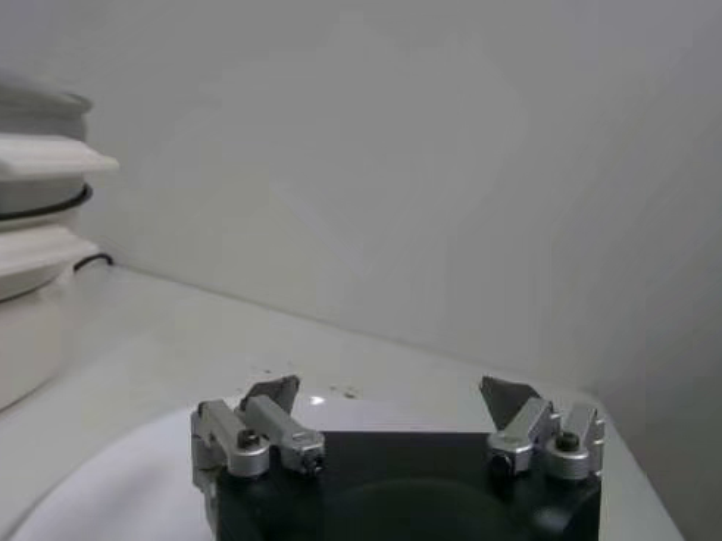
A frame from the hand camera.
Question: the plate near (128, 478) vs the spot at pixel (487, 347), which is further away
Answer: The spot at pixel (487, 347)

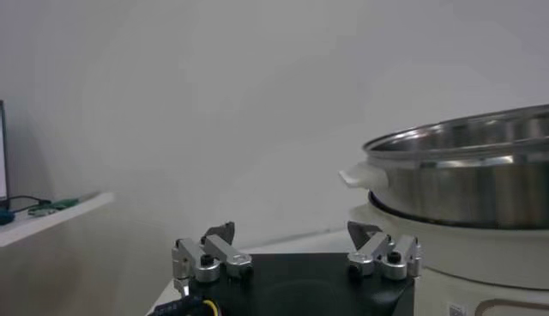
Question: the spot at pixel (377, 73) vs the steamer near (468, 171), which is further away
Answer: The spot at pixel (377, 73)

